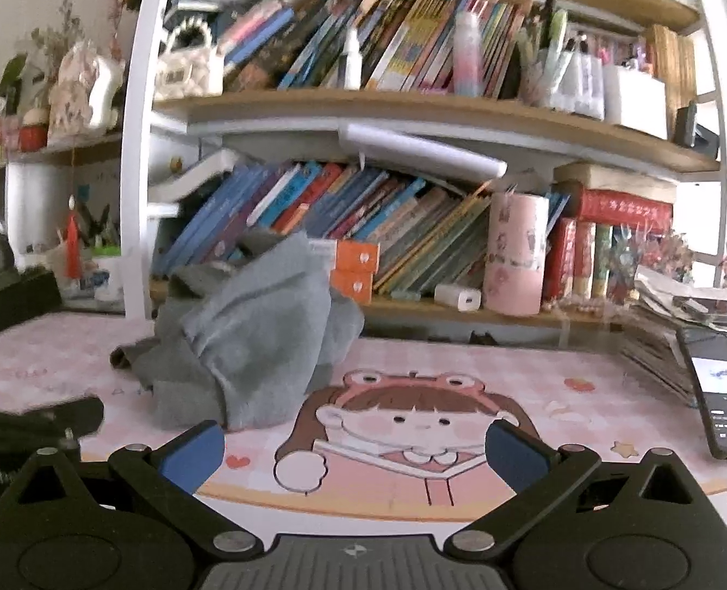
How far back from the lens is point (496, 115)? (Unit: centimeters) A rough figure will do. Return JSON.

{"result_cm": 52}

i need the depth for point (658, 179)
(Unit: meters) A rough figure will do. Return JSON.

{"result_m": 0.57}

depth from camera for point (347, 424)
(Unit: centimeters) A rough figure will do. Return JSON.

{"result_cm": 31}

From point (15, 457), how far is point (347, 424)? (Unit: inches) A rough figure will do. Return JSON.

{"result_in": 10}

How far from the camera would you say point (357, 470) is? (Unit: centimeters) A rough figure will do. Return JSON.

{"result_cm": 25}

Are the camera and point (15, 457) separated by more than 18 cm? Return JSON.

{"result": false}

